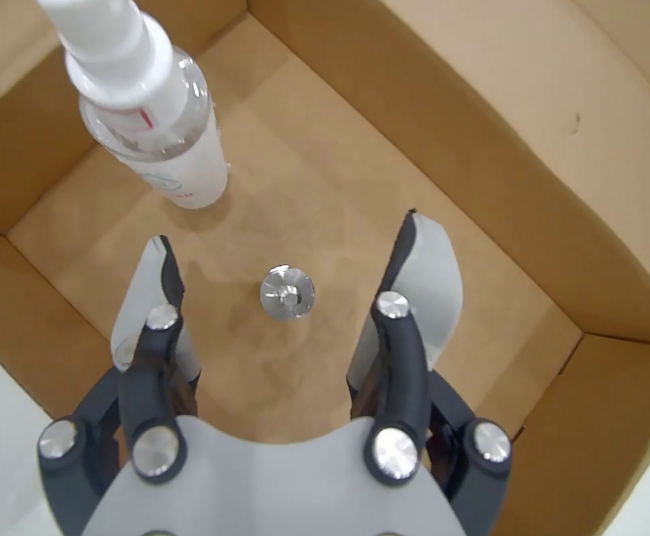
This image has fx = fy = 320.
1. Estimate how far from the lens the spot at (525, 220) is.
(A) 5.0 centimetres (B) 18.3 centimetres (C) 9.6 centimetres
B
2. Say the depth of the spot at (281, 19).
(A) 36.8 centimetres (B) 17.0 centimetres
B
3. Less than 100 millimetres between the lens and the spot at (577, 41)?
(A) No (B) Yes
A
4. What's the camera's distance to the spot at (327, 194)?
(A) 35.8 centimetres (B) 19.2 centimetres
B
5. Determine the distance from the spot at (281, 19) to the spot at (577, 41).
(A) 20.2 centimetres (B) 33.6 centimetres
A
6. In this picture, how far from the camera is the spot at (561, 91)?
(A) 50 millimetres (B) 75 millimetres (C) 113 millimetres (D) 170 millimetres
D
